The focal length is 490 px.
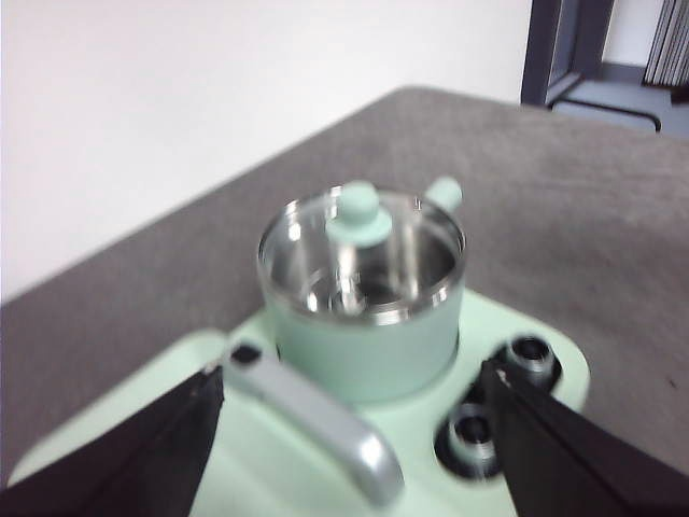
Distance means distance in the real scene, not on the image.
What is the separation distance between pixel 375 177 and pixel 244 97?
0.752ft

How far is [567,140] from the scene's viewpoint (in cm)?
79.3

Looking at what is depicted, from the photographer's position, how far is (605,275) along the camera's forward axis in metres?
0.538

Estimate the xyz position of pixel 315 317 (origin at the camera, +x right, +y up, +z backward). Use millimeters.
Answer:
(-24, -38, -318)

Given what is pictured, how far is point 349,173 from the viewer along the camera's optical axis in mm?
757

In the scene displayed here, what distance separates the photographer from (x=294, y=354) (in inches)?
13.90

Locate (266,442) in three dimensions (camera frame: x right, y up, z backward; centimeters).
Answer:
(-5.4, -11.5, -30.8)

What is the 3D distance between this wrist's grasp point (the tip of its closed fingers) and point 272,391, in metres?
0.189

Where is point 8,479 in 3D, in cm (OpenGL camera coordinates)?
(-27.9, -17.9, -39.4)

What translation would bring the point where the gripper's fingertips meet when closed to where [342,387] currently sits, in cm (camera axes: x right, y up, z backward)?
(-0.8, -6.3, -23.1)

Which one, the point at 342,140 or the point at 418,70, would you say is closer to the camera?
the point at 342,140

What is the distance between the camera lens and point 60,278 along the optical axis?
603mm

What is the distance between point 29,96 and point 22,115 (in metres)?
0.022

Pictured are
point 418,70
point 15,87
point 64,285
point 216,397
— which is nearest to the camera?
point 216,397

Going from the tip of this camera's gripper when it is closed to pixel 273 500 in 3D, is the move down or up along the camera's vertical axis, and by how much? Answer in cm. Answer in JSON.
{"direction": "down", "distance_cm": 10.7}

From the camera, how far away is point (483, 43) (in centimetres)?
124.1

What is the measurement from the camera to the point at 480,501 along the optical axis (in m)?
0.300

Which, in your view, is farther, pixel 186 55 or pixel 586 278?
pixel 186 55

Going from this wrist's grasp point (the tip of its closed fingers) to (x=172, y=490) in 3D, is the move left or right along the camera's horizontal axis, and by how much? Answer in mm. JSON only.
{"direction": "left", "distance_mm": 36}

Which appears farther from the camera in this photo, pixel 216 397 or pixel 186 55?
pixel 186 55

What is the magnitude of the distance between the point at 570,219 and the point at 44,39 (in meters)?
0.636

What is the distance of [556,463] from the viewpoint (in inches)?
3.30

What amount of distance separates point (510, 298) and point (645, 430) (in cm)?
17.2

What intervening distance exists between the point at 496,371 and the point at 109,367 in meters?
0.466

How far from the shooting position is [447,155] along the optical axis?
78.1 cm

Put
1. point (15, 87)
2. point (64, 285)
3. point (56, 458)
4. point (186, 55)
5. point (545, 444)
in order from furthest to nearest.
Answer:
point (186, 55)
point (64, 285)
point (15, 87)
point (56, 458)
point (545, 444)

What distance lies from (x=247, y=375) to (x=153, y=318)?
27.0 centimetres
